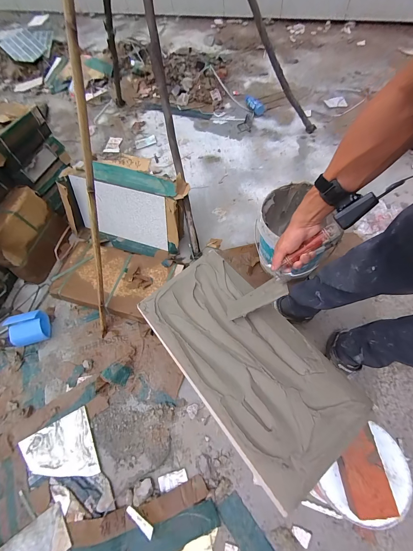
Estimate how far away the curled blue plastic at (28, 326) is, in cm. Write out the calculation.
Endpoints: (0, 335), (51, 323)
Physical size ≈ 25.3 cm
Apparent size = sqrt((51 - 0)^2 + (335 - 323)^2) = 52 px
Focal length ≈ 240 px
Depth = focal length * physical size / apparent size = 240 * 25.3 / 52 = 116.8 cm
